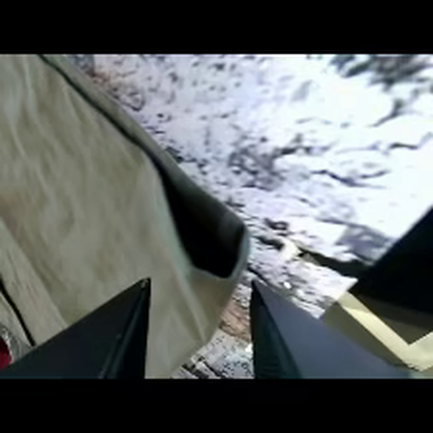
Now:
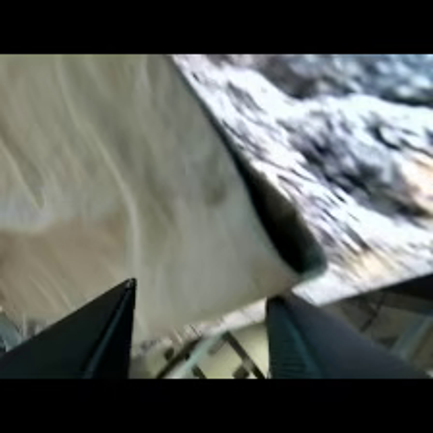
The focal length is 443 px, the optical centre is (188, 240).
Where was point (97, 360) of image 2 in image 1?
on the gripper
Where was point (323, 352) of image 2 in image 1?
on the gripper
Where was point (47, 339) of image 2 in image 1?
on the gripper
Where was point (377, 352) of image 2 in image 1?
on the gripper
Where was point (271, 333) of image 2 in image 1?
on the gripper
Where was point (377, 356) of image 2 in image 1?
on the gripper
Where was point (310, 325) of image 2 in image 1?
on the gripper
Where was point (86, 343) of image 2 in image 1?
on the gripper
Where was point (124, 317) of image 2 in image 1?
on the gripper
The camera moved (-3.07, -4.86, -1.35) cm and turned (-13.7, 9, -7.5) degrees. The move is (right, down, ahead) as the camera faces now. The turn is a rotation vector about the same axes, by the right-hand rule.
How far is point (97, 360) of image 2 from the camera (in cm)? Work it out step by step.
Match in image 1: it moves with the camera, so can't triangulate
Estimated depth ≈ 12.1 cm
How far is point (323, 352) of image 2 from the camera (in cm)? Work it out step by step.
Match in image 1: it moves with the camera, so can't triangulate
Estimated depth ≈ 10.9 cm
